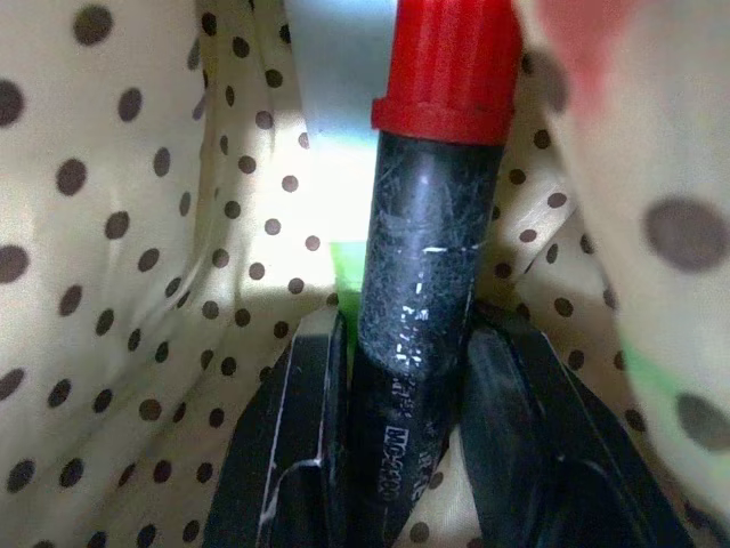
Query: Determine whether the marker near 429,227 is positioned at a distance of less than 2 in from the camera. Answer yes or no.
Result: No
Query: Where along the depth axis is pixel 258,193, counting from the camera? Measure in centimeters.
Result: It's roughly 9.9 cm from the lens.
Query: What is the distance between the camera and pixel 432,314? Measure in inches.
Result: Looks like 3.0 in.
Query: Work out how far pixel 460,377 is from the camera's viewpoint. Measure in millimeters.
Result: Maybe 83 mm.
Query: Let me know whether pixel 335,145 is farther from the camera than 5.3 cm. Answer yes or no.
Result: Yes
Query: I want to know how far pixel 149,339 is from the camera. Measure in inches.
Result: Roughly 3.4 in.
